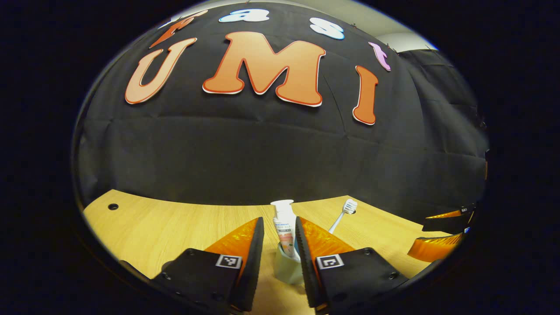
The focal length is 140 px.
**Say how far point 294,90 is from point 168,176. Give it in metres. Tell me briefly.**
The distance of point 294,90 from point 168,176 is about 0.535 metres.

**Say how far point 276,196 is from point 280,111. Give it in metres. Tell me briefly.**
The distance of point 276,196 from point 280,111 is about 0.352 metres.

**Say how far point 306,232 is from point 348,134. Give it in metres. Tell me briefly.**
The distance of point 306,232 from point 348,134 is about 0.572 metres.

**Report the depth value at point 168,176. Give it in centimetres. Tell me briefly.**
From the lens, point 168,176 is about 35.6 centimetres away.

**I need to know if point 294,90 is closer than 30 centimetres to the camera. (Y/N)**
N

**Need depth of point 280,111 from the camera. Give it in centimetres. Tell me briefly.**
Measured from the camera, point 280,111 is 43.0 centimetres away.

